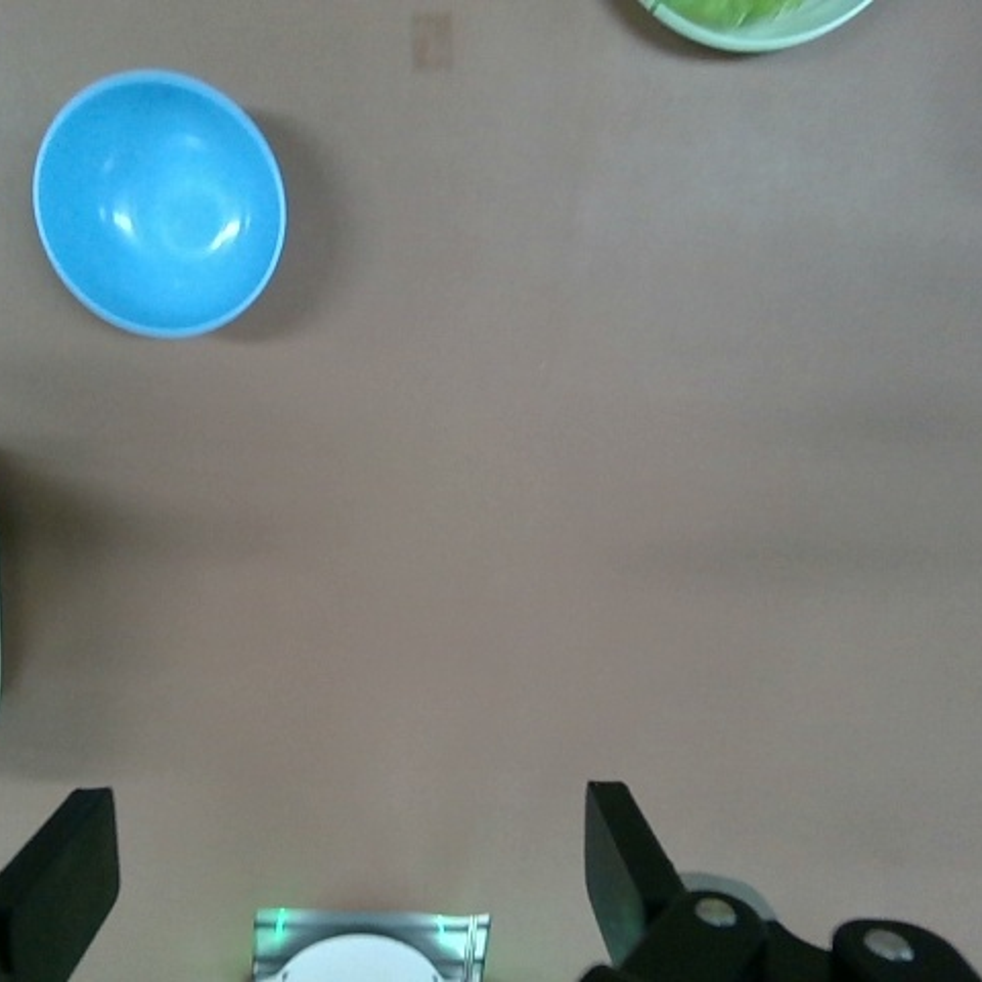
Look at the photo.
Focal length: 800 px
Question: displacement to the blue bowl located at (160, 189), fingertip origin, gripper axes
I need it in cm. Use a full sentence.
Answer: The TCP reaches the blue bowl located at (160, 189) after a tool-frame translation of 13.5 centimetres left, 21.9 centimetres up and 32.4 centimetres forward.

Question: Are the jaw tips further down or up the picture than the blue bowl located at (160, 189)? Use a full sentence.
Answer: In the picture, the jaw tips appear further down.

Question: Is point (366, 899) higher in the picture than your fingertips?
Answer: No.

